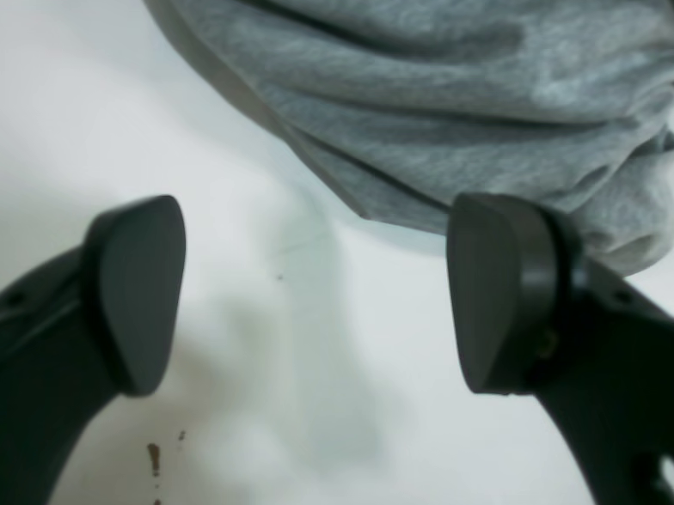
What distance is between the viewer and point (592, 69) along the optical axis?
145 mm

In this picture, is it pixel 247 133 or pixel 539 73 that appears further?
pixel 247 133

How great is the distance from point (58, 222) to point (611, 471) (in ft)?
0.644

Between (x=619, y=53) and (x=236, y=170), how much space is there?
0.139m

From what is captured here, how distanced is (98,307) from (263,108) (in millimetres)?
142

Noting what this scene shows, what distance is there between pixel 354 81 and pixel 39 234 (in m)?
0.136

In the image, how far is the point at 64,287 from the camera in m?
0.074

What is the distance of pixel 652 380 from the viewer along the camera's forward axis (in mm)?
63

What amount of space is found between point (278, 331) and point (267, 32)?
10.8 cm

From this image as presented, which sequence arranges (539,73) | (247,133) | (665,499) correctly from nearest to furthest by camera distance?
(665,499), (539,73), (247,133)

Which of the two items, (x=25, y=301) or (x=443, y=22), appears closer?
(x=25, y=301)

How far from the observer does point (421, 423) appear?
6.50 inches

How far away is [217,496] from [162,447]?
0.026 meters

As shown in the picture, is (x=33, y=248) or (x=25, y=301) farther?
(x=33, y=248)

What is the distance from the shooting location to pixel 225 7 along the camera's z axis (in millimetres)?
173

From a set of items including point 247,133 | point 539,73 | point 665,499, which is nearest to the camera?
point 665,499

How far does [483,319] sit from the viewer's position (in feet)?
0.281

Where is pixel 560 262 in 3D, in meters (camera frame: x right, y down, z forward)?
(0.035, 0.002, 0.074)

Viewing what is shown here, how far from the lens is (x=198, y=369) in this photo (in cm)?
16.9

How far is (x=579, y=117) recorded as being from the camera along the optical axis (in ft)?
0.488

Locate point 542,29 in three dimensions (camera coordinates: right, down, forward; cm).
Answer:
(6.2, -6.8, 14.2)

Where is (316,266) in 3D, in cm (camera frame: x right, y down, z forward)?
(-0.8, 0.5, 18.0)

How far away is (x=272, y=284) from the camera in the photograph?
0.585 ft
